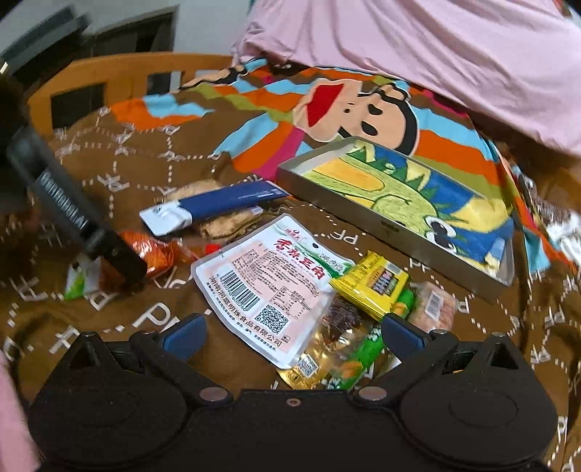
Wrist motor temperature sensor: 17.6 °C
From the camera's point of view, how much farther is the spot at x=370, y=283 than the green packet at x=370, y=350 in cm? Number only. 3.6
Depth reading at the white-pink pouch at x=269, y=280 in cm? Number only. 21.7
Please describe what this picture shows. The picture shows black gripper parts near a pile of assorted small packets on a brown patterned cloth, with a shallow colourful tray-like box and pink fabric behind them.
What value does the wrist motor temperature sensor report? 17.6 °C
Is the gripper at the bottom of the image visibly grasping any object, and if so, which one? The gripper does not appear to have a firm grasp on any object.
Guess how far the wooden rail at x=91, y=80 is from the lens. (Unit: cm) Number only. 33.8
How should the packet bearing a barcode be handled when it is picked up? It should be grasped gently by its edges so that the packaging is not crushed or torn.
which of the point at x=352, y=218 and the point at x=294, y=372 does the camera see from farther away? point at x=352, y=218
